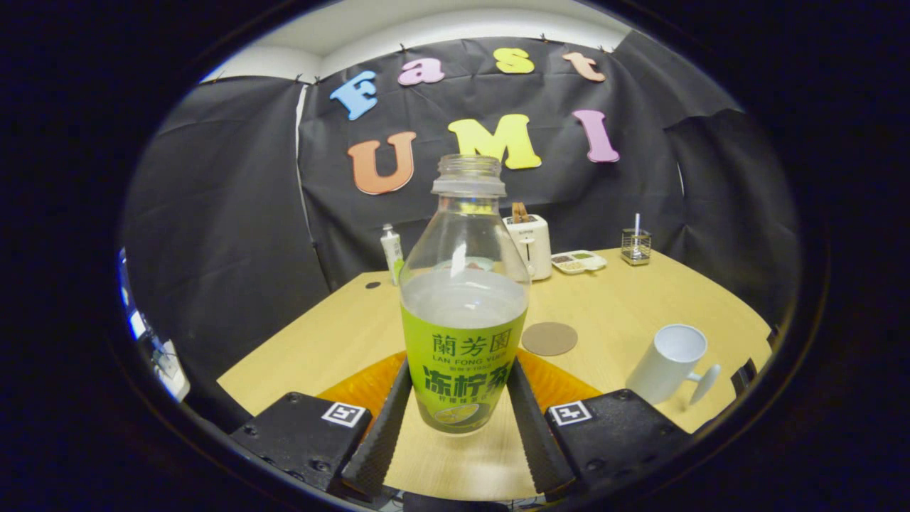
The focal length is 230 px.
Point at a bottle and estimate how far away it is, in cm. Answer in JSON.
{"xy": [466, 279], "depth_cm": 8.2}
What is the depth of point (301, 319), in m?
0.484
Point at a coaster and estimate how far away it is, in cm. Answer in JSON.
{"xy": [548, 338], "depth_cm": 31.8}
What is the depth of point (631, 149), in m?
0.663
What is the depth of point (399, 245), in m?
0.654
